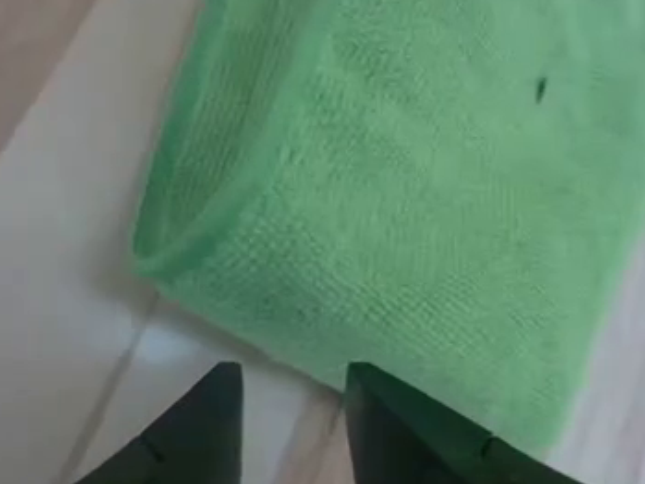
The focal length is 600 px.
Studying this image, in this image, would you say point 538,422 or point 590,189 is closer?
point 538,422

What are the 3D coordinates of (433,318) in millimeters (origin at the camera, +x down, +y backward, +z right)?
(17, -137, 24)

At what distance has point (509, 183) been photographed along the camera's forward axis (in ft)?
0.532

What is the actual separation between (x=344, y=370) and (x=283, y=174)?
0.152 feet

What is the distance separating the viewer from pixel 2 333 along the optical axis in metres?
0.109

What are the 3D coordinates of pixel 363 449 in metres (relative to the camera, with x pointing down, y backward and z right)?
(0.032, -0.093, 0.006)

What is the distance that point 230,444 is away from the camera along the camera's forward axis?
0.253 feet

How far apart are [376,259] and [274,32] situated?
5.5 cm

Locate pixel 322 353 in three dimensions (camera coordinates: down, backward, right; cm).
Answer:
(2.4, -12.8, 0.0)

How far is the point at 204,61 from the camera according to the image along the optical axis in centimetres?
13.7

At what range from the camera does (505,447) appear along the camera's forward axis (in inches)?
2.91

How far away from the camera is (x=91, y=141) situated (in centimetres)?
12.5

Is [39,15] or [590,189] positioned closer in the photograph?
[39,15]

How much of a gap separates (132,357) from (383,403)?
0.062 metres

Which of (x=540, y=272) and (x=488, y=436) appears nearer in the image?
(x=488, y=436)

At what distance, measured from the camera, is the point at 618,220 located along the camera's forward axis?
0.624 ft

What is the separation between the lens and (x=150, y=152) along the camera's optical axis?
0.132 meters

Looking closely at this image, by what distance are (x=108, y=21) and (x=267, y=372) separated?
0.290 ft

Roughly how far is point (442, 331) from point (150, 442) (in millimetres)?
85

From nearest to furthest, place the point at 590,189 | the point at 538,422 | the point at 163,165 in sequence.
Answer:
the point at 163,165
the point at 538,422
the point at 590,189

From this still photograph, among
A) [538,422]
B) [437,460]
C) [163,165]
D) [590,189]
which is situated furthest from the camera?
[590,189]

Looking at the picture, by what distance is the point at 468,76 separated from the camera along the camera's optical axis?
155mm

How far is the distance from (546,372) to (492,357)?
0.022m
